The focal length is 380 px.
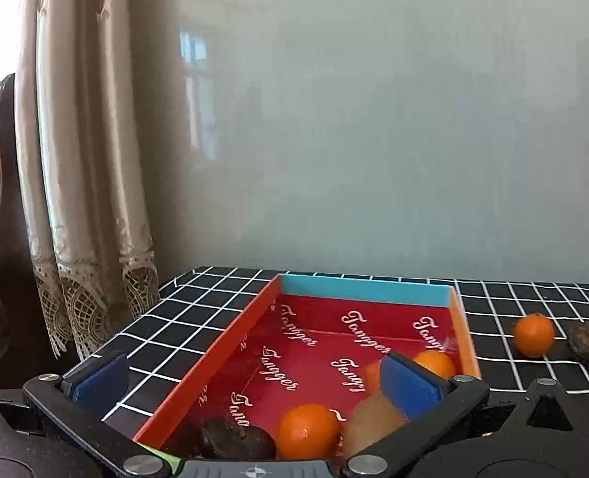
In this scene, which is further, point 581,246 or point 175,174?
point 175,174

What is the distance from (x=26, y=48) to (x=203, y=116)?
31.6 cm

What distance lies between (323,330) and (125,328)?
0.21 metres

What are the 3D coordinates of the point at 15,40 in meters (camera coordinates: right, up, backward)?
(-0.435, 0.333, -0.432)

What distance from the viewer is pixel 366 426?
0.603ft

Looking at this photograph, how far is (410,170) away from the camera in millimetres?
514

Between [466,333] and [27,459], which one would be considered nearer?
[27,459]

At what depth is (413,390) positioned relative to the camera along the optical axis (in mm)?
110

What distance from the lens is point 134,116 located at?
0.54 m

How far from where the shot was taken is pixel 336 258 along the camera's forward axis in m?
0.57

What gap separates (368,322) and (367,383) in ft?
0.27

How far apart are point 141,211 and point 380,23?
0.46 meters

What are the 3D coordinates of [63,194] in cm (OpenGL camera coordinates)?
(-33.3, 7.0, -48.4)

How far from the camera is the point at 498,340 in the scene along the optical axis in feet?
1.11

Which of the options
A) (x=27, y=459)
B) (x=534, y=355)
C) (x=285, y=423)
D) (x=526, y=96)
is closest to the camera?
(x=27, y=459)

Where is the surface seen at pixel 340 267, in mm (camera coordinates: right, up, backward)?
(70, -42, -572)

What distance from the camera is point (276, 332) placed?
36.0cm

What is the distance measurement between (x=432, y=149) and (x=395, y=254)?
0.16 m

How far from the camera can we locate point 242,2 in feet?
1.67

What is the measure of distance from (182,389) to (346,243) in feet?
1.30

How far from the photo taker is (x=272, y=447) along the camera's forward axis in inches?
7.90

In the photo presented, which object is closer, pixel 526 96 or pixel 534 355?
pixel 534 355

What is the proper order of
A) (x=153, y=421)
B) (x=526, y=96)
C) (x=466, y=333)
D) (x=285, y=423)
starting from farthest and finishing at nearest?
(x=526, y=96) > (x=466, y=333) > (x=285, y=423) > (x=153, y=421)
